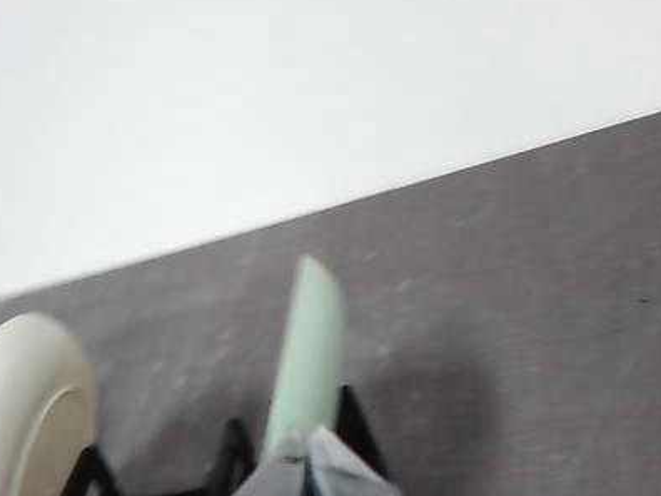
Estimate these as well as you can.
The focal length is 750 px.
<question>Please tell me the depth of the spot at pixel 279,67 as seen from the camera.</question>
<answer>29 in.</answer>
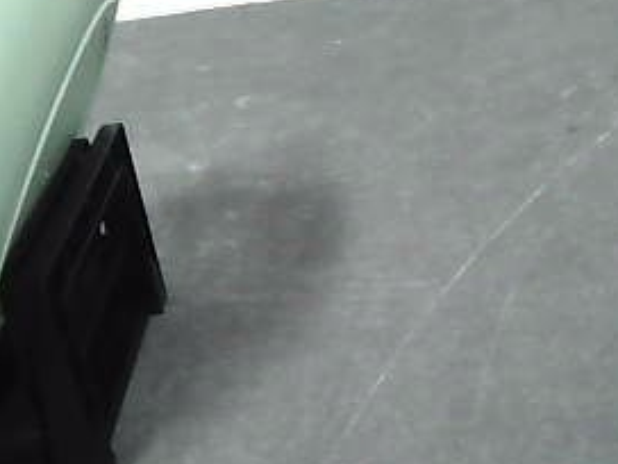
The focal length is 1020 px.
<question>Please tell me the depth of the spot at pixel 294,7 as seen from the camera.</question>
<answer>29 in.</answer>
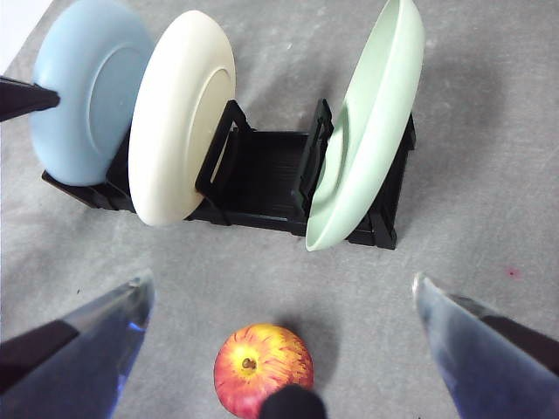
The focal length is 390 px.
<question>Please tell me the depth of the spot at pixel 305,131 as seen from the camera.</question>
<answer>17 in.</answer>
